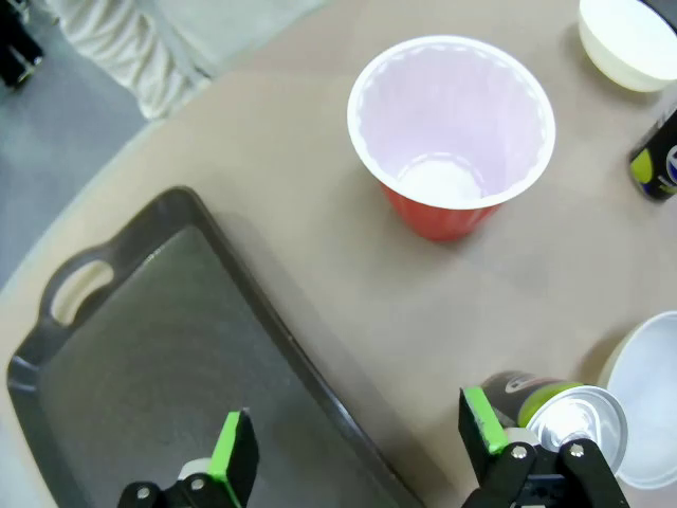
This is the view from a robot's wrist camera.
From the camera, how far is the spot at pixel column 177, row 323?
Roughly 23.9 cm.
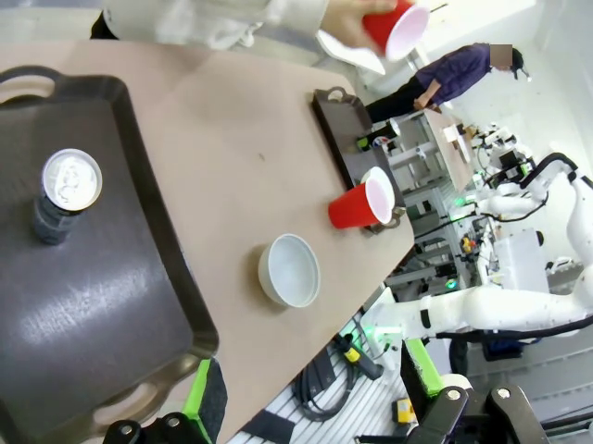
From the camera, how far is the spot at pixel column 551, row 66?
Roughly 265.8 cm.
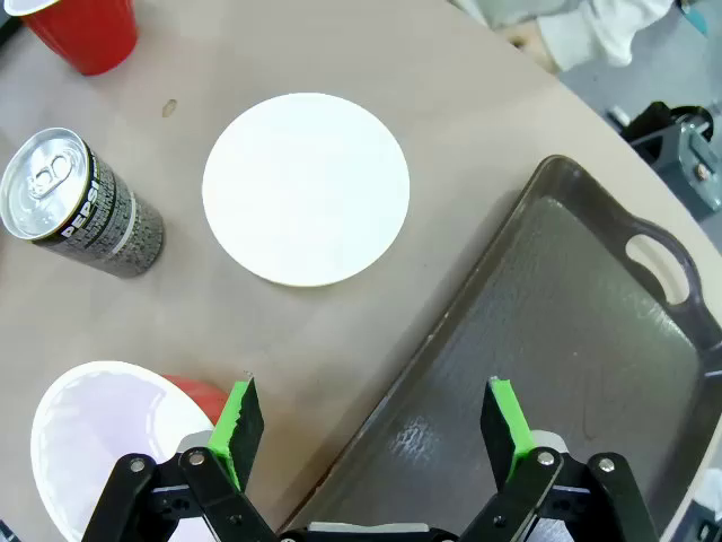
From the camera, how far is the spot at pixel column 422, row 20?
Roughly 29.7 cm.
